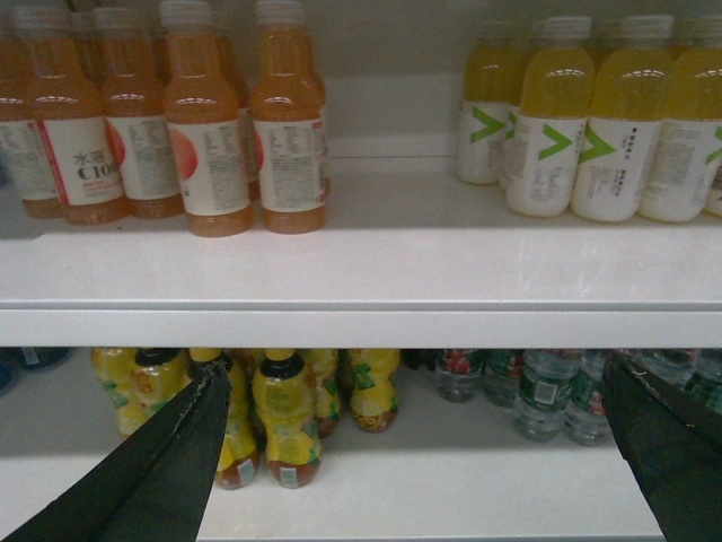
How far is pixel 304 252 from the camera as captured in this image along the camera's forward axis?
0.409 m

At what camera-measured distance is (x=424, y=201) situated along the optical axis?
0.522 metres

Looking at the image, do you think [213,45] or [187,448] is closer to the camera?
[187,448]

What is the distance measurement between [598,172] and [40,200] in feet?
1.898

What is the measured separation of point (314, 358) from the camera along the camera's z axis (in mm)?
521

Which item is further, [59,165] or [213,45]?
[59,165]

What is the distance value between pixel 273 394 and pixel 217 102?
0.279 m

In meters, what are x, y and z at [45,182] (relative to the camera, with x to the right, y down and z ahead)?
(-0.343, -0.106, 0.477)

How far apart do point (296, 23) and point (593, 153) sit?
0.299 m

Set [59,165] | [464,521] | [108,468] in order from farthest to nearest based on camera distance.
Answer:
[464,521], [59,165], [108,468]

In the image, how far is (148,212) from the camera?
1.544 feet

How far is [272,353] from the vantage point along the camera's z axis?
45.3 centimetres

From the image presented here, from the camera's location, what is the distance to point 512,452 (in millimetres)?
583

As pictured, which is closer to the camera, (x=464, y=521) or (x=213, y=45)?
(x=213, y=45)

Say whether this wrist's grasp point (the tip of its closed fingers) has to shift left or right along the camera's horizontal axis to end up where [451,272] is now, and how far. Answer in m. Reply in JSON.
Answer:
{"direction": "right", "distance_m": 0.059}

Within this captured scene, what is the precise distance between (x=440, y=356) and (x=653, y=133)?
1.186ft

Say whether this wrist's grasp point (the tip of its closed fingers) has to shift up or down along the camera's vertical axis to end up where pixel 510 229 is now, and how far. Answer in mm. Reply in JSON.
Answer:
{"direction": "up", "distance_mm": 75}

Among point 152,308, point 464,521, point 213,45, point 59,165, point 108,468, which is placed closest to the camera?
point 108,468

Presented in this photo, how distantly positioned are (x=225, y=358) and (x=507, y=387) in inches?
14.94

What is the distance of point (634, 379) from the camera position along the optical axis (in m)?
0.089

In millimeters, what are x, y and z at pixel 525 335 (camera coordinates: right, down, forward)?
(116, 40, 338)

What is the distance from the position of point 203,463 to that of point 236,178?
1.218 ft

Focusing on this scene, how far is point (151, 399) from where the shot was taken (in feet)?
1.582

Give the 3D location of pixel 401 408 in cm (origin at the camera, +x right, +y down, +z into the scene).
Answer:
(4.5, 18.1, 65.0)

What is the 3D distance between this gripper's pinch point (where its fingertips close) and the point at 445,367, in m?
0.546

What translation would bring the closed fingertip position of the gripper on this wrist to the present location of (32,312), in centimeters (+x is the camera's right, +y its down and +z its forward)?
(-25.7, 0.0, 23.0)

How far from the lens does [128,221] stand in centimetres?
46.8
